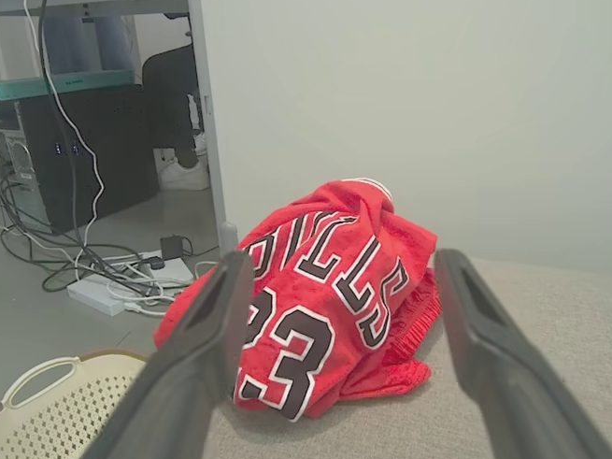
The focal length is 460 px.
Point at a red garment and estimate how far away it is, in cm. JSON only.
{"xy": [347, 302], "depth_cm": 27.9}
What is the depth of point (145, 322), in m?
1.138
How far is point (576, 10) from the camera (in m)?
0.645
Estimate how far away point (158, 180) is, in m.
2.025
